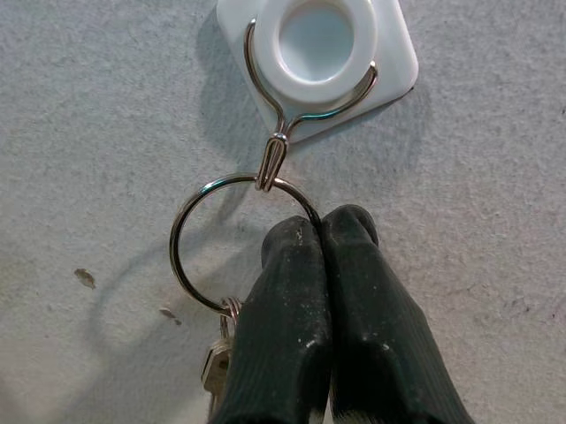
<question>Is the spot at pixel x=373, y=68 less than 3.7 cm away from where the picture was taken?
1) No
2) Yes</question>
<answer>1</answer>
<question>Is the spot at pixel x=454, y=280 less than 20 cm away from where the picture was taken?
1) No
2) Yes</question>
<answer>2</answer>
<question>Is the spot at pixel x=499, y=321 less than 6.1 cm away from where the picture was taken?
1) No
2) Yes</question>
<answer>1</answer>
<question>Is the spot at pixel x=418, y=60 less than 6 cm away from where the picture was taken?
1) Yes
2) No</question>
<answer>2</answer>
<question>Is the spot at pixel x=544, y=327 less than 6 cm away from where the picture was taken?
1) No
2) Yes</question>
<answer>1</answer>
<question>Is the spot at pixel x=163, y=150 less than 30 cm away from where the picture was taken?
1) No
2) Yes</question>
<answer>2</answer>
